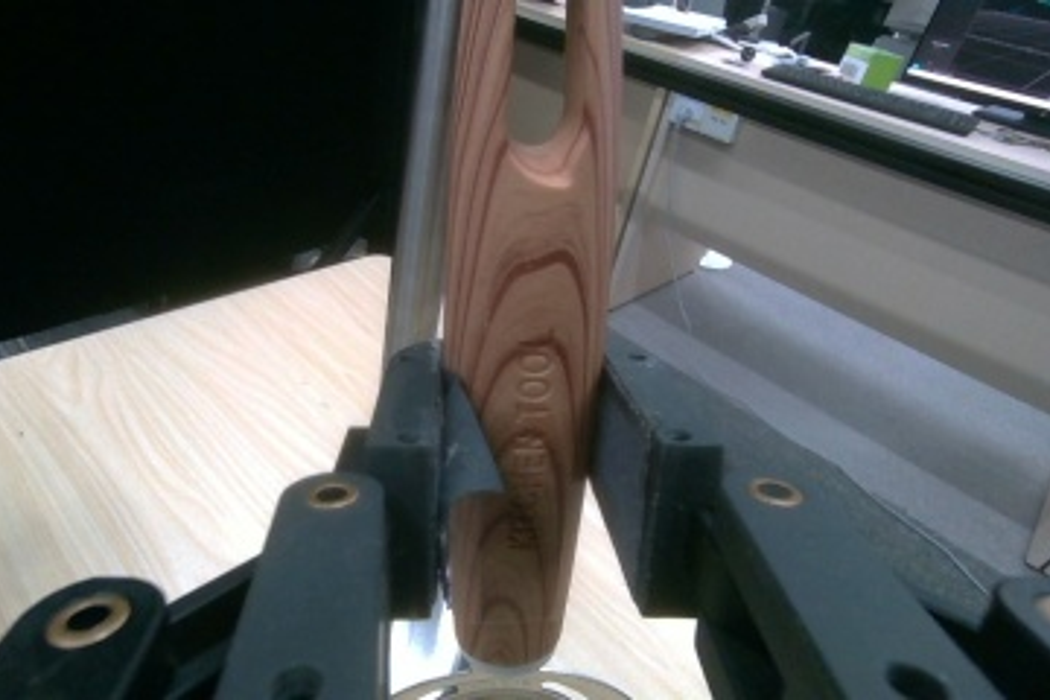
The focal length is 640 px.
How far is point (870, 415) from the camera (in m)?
1.730
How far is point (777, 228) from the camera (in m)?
1.510
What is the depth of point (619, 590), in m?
0.413
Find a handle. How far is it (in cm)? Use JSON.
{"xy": [532, 193], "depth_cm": 8.3}
